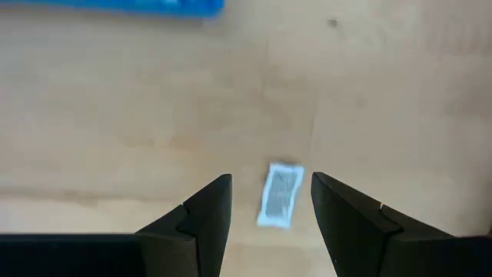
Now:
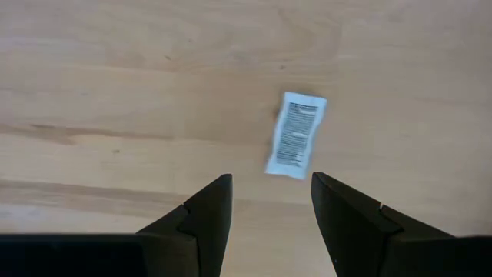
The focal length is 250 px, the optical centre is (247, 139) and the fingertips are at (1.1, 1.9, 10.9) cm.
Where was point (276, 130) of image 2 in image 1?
[265, 191]
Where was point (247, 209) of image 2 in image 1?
[243, 252]
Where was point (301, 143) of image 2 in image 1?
[285, 201]
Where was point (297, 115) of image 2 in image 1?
[281, 179]
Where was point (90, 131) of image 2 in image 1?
[110, 197]
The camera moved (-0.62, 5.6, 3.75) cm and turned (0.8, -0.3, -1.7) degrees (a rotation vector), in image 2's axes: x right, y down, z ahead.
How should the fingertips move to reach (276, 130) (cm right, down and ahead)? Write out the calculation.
Same point in image 1: (265, 191)
Lens distortion: small
Without the rotation = (265, 191) rotated by (-0.8, 0.3, 1.7) degrees = (265, 195)
Disparity in y = 195 - 130 = 65 px
Pixels from centre = 195 - 139 = 56 px
Depth = (focal length * move down - pixels from centre * move ahead) / disparity = (250 * 5.6 - 56 * 3.75) / 65 = (1400 - 210) / 65 = 1190 / 65 = 18.3 cm
Right of the camera = (x - centre x) * depth / focal length = (276 - 247) * 18.3 / 250 = 2.1 cm
Down from the camera = (y - centre y) * depth / focal length = (130 - 139) * 18.3 / 250 = -0.7 cm
Offset = (right, down, depth) - fingertips = (2.1, -0.7, 18.3) - (1.1, 1.9, 10.9) = (1.0, -2.6, 7.4) cm
Between the fingers? no
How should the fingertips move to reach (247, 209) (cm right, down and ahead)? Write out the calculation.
Same point in image 1: (243, 252)
Lens distortion: small
Without the rotation = (243, 252) rotated by (-0.8, 0.3, 1.7) degrees = (241, 256)
Disparity in y = 256 - 209 = 47 px
Pixels from centre = 256 - 139 = 117 px
Depth = (focal length * move down - pixels from centre * move ahead) / disparity = (250 * 5.6 - 117 * 3.75) / 47 = (1400 - 438.75) / 47 = 961.25 / 47 = 20.5 cm
Right of the camera = (x - centre x) * depth / focal length = (247 - 247) * 20.5 / 250 = 0.0 cm
Down from the camera = (y - centre y) * depth / focal length = (209 - 139) * 20.5 / 250 = 5.7 cm
Offset = (right, down, depth) - fingertips = (0.0, 5.7, 20.5) - (1.1, 1.9, 10.9) = (-1.1, 3.8, 9.6) cm
Between the fingers? no
